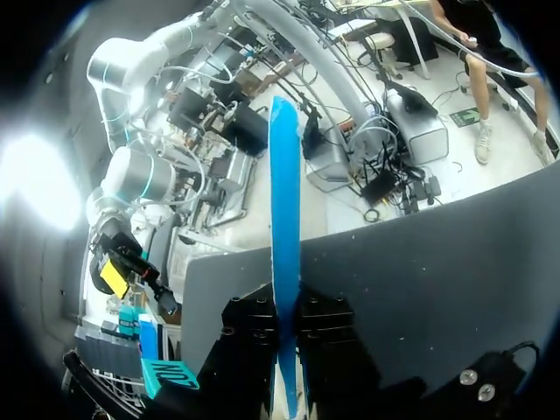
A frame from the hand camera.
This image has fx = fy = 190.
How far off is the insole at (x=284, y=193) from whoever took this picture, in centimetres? approx. 7 centimetres
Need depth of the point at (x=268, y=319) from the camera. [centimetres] approx. 7 centimetres
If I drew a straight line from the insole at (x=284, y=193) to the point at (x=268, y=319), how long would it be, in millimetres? approx. 56 millimetres
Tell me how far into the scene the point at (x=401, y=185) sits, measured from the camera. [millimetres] approx. 834 millimetres
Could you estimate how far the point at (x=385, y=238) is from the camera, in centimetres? approx. 21 centimetres
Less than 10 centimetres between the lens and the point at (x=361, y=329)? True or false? false
